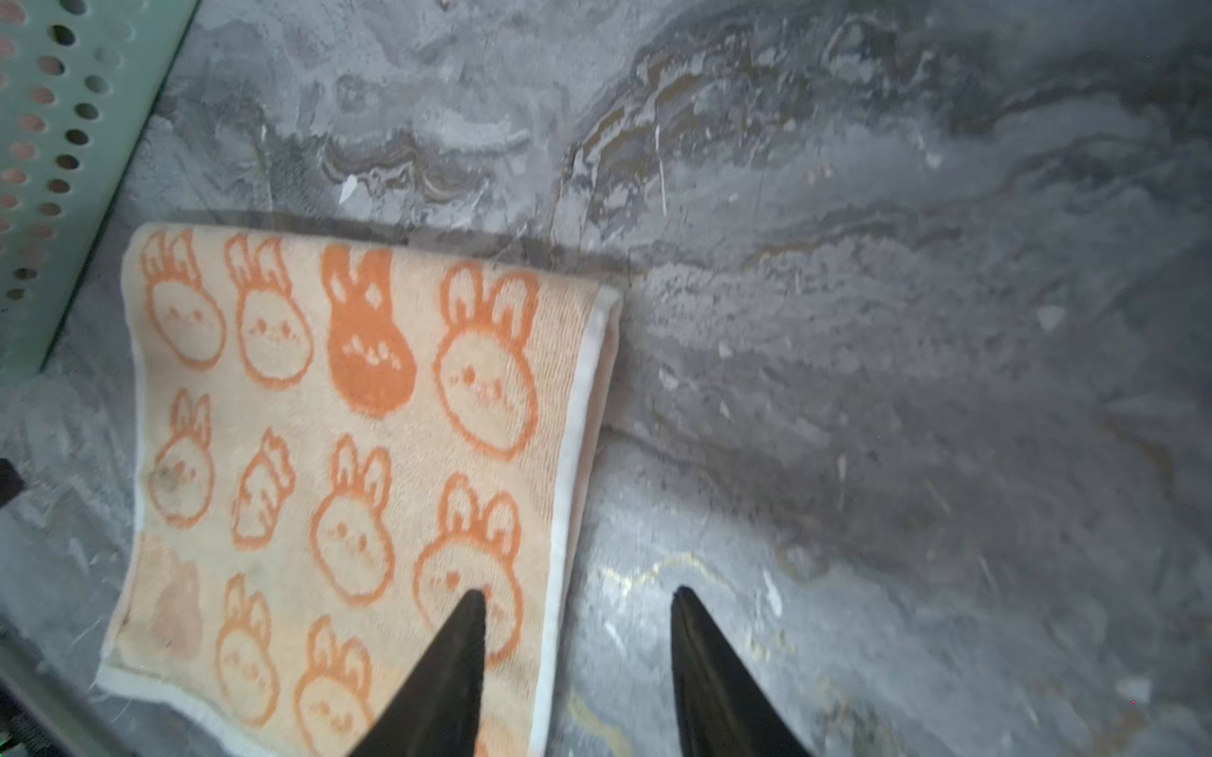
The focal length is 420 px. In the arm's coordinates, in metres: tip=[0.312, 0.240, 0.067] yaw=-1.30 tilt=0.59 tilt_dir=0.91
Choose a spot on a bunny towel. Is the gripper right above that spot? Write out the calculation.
Bunny towel: pixel (372, 392)
Going straight down, the gripper lands at: (631, 527)
Gap right in the picture: about -0.104 m
Gap up in the picture: about 0.042 m
Picture right, in the arm's axes = (cos(yaw), sin(yaw)) = (cos(-1.30), sin(-1.30)) = (0.267, -0.964)
Picture up, in the arm's axes = (-sin(yaw), cos(yaw)) = (0.964, 0.267)
Move = gap right * picture right + gap up * picture up = -0.104 * (0.267, -0.964) + 0.042 * (0.964, 0.267) = (0.013, 0.111) m
Target = tip + move = (0.312, 0.240) + (0.013, 0.111) = (0.325, 0.351) m
Length of the move = sqrt(0.013^2 + 0.111^2) = 0.112 m
Lined up (within 0.02 m)? 0.112 >= 0.02, so no
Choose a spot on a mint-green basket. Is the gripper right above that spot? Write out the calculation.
Mint-green basket: pixel (86, 53)
Going straight down, the gripper lands at: (631, 527)
Gap right in the picture: about -0.251 m
Gap up in the picture: about 0.191 m
Picture right, in the arm's axes = (cos(yaw), sin(yaw)) = (cos(-1.30), sin(-1.30)) = (0.267, -0.964)
Picture up, in the arm's axes = (-sin(yaw), cos(yaw)) = (0.964, 0.267)
Move = gap right * picture right + gap up * picture up = -0.251 * (0.267, -0.964) + 0.191 * (0.964, 0.267) = (0.117, 0.293) m
Target = tip + move = (0.312, 0.240) + (0.117, 0.293) = (0.429, 0.533) m
Length of the move = sqrt(0.117^2 + 0.293^2) = 0.315 m
Lined up (within 0.02 m)? 0.315 >= 0.02, so no
